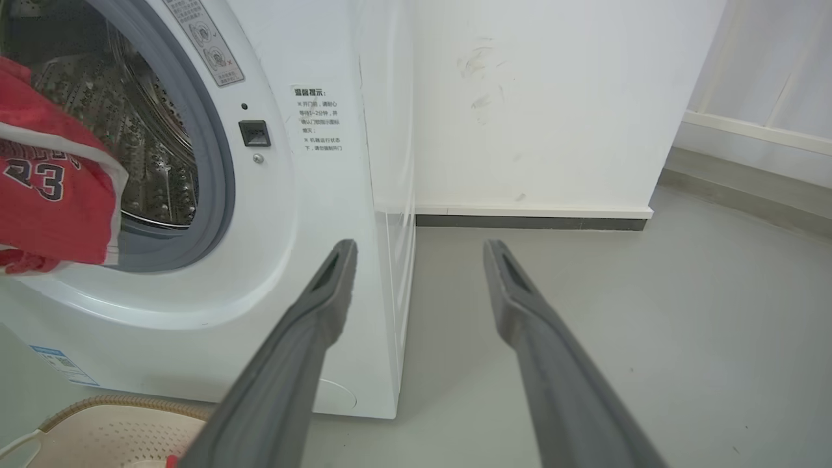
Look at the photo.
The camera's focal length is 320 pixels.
For this image, determine the depth of the printed notice at 319,116. Give it in inches. Answer in JSON.
=> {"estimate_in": 9.6}
Set the gripper width for the printed notice at 319,116: how wide is it? Give it in inches. Answer in JSON.
=> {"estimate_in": 1.3}
In the real world, how long is the printed notice at 319,116? Give it in inches. Answer in JSON.
=> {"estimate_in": 1.9}
